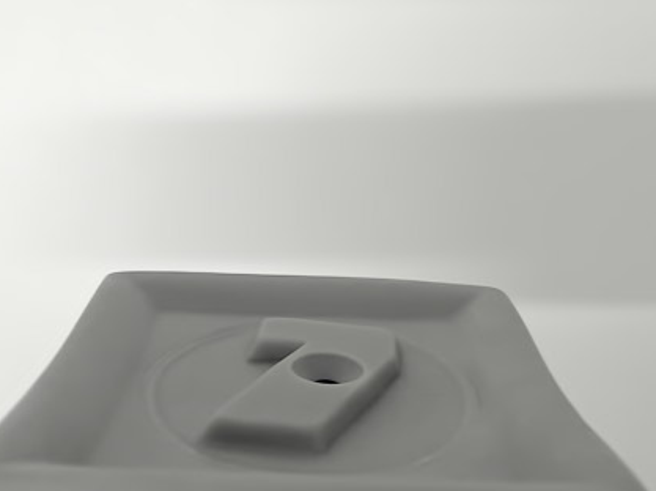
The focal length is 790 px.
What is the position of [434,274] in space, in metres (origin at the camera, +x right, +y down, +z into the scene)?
(0.032, 0.009, 0.237)

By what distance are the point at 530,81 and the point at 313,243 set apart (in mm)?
75

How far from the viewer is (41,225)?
0.232 meters

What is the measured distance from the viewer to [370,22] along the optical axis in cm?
22.0

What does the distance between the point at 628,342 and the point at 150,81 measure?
6.30 inches

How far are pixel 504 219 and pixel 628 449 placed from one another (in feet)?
0.281

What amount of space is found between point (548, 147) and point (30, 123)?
0.146 meters

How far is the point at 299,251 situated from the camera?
0.235m

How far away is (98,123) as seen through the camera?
0.226 m

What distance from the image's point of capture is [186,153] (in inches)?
8.98

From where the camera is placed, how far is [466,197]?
232 mm

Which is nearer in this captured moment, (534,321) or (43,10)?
(43,10)

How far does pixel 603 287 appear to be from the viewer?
23.8 cm

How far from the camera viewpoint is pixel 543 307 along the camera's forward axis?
239mm

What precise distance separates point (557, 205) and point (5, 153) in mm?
158

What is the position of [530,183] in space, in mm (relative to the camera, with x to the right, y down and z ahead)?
(58, -18, 231)

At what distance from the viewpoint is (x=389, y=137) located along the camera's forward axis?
22.7cm

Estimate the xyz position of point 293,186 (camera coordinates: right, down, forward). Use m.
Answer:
(-0.010, -0.017, 0.230)

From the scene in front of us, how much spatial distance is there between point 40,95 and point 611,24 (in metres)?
0.157

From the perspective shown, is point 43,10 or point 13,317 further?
point 13,317
